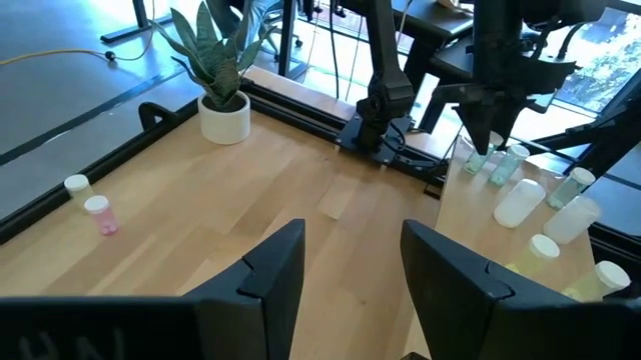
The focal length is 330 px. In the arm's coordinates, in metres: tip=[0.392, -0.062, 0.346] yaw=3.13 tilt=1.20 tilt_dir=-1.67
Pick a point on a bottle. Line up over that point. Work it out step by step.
Bottle: pixel (517, 153)
Where the gripper would land: below the image
Offset right in the image ~ 0.291 m
Offset up in the image ~ 0.290 m
Image right, in the arm's axes = (cos(yaw), sin(yaw)) = (cos(3.13), sin(3.13)) = (-1.000, 0.012)
Image up, in the arm's axes = (-sin(yaw), cos(yaw)) = (-0.012, -1.000)
Move = offset right * image right + offset up * image up = 0.291 * (-1.000, 0.012) + 0.290 * (-0.012, -1.000) = (-0.294, -0.287) m
Target = tip + move = (0.392, -0.062) + (-0.294, -0.287) = (0.098, -0.349) m
Length of the move = sqrt((-0.294)**2 + (-0.287)**2) = 0.411 m
Lined up to begin with (within 0.02 m)? 0.411 >= 0.02, so no
